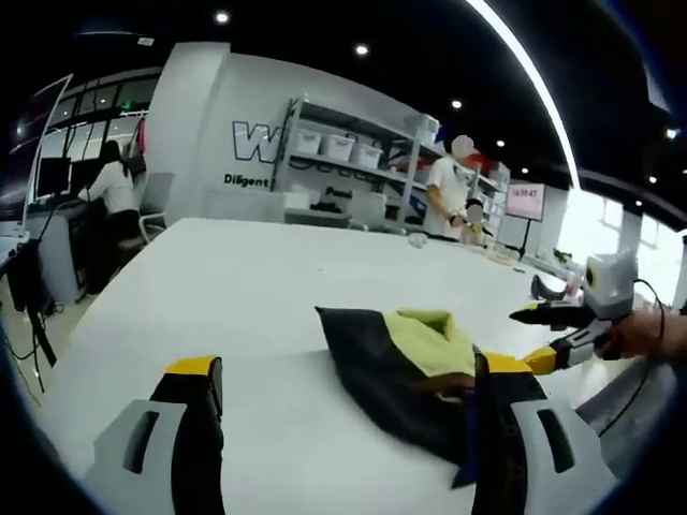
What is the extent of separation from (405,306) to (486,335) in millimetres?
184

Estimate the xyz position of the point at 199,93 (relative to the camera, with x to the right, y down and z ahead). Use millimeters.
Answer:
(-1539, -1685, 1492)

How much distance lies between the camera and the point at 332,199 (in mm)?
2929

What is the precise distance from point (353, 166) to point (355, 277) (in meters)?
1.956

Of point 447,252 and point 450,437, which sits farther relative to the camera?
point 447,252

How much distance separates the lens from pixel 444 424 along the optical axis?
0.166 metres

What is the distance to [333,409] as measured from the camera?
18.9cm

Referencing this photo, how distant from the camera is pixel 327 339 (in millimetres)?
240

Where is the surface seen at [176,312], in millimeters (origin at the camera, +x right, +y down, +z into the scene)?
(-254, 82, 259)

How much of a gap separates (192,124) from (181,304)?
7.660ft

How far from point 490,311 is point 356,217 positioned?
2156 millimetres

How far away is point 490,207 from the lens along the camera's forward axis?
400.5 centimetres

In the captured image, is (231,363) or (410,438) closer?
(410,438)

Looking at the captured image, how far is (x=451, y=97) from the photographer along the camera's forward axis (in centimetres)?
285.1

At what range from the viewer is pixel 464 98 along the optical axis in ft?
8.657

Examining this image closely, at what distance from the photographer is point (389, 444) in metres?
0.153

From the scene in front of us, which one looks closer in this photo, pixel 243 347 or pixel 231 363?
pixel 231 363

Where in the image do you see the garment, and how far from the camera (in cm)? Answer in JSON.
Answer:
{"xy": [403, 370], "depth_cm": 21.9}
